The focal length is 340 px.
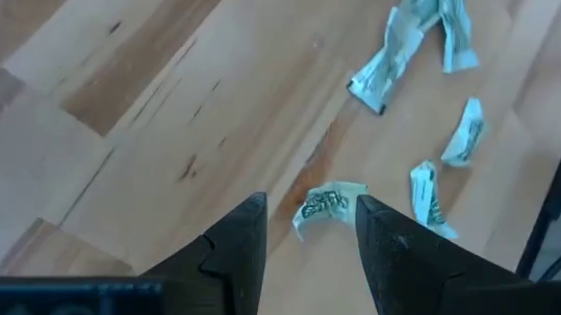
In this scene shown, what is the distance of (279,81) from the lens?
179 mm

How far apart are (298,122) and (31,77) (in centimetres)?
12.0

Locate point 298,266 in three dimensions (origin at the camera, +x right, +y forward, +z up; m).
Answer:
(0.010, 0.189, -0.061)

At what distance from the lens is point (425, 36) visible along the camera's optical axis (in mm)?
226

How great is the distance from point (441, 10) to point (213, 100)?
0.554 feet

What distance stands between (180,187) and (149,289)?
128mm

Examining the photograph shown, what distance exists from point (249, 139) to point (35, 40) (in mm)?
97

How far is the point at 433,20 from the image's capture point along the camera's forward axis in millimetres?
221

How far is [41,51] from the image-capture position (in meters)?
0.132

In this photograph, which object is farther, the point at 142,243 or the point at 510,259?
the point at 510,259

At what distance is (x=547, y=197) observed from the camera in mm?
305

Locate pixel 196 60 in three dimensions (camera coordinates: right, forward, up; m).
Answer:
(-0.040, 0.159, 0.046)

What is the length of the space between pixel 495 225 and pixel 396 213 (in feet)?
0.777

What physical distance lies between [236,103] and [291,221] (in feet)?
0.232

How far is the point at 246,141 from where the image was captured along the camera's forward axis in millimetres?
172

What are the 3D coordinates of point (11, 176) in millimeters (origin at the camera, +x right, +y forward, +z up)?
(-103, 130, -7)

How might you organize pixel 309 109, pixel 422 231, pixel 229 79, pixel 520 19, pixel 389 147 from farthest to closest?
pixel 520 19 → pixel 389 147 → pixel 309 109 → pixel 229 79 → pixel 422 231

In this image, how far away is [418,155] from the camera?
22.8cm

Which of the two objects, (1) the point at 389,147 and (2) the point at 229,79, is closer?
(2) the point at 229,79

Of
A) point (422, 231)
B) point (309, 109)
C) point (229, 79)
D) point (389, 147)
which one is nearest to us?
point (422, 231)

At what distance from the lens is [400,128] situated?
0.719ft

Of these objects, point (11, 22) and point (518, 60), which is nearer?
point (11, 22)

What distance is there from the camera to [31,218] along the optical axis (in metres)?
0.134
